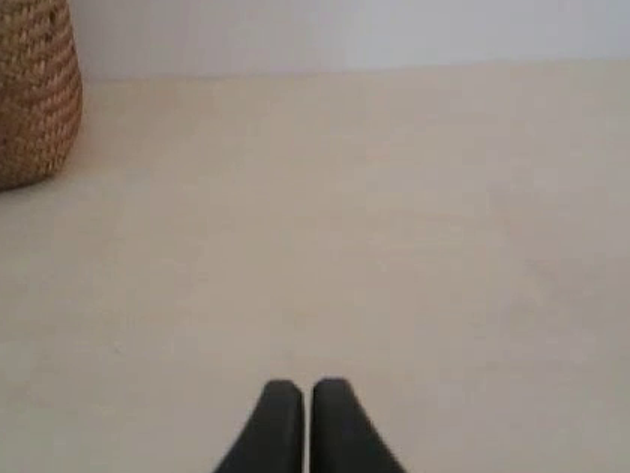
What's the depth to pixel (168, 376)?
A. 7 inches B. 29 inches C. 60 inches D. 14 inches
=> D. 14 inches
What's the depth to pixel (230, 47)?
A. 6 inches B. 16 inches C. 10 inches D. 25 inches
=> D. 25 inches
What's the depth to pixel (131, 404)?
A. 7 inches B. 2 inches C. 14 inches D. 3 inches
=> C. 14 inches
